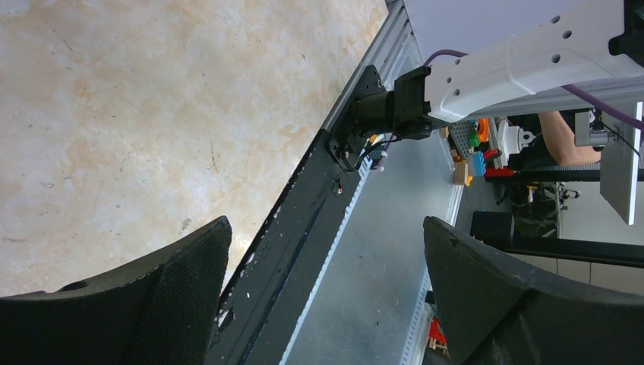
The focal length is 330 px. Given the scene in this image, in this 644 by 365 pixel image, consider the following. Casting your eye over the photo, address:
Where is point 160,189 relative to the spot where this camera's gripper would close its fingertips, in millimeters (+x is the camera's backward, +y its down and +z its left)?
(-134, -13, 145)

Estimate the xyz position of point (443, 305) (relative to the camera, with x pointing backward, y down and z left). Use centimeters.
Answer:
(-12.3, 4.6, -4.3)

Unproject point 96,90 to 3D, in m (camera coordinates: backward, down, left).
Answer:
(-0.245, -0.069, 0.174)

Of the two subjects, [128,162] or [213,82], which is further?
[213,82]

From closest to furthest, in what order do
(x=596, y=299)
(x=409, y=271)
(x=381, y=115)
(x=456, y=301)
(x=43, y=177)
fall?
(x=596, y=299) → (x=456, y=301) → (x=43, y=177) → (x=381, y=115) → (x=409, y=271)

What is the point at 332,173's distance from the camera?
477 millimetres

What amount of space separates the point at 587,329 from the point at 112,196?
11.45 inches

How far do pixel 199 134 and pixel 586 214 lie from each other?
661.7 centimetres

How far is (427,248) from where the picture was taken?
14.3 centimetres

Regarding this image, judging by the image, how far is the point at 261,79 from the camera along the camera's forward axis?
376mm

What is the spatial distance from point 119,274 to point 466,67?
1.242 feet

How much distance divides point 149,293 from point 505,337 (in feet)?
0.290

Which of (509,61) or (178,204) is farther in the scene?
(509,61)

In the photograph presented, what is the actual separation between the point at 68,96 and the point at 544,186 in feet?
22.092

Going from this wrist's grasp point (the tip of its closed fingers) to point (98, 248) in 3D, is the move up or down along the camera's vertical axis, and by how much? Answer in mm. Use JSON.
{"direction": "down", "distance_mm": 30}

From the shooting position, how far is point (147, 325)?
7.8 centimetres

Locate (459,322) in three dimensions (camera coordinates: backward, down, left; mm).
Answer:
(-109, 46, -44)

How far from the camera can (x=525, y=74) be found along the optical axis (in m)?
0.311

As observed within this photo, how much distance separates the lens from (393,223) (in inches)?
25.06

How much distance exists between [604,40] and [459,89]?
133 mm

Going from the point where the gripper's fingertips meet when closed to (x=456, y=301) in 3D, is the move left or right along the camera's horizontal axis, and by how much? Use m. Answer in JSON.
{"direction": "right", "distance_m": 0.044}

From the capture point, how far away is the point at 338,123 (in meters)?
0.482

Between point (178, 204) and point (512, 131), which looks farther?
point (512, 131)

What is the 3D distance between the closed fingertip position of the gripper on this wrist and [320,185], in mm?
309

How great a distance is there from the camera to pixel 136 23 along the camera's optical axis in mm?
267

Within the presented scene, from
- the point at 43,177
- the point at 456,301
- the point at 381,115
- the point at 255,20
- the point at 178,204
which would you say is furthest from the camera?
the point at 381,115

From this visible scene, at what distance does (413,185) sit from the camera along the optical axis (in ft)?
2.327
